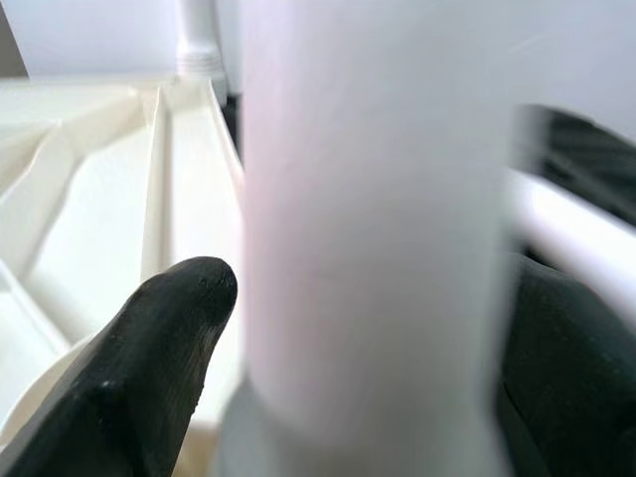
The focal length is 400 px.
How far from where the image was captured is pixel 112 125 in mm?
322

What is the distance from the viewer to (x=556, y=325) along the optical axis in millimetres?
67

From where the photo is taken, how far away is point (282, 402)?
74mm

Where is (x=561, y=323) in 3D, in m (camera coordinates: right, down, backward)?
(0.041, 0.015, -0.066)

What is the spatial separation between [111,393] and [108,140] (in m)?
0.298

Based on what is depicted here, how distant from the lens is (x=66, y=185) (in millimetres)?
254

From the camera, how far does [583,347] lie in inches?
2.46

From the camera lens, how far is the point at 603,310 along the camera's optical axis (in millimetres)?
67

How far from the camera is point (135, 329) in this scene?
62 mm

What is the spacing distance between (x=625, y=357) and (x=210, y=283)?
71mm

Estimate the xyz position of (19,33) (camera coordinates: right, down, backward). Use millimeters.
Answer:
(-282, -188, -379)

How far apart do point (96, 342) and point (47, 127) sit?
319 millimetres

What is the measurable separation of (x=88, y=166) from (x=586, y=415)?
0.302 metres

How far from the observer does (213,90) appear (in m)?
0.397

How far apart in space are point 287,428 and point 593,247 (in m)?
0.146

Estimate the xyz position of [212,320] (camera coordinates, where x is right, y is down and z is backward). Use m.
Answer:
(-0.020, 0.017, -0.077)

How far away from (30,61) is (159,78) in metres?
0.124

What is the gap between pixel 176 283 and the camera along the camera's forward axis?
0.075m
